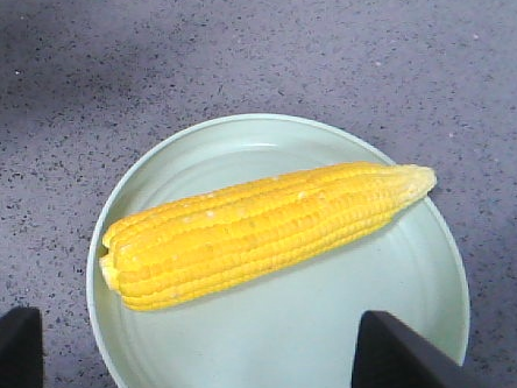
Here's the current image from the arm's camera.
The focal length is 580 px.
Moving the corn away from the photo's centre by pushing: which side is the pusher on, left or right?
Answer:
right
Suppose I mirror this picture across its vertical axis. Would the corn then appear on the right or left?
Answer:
right
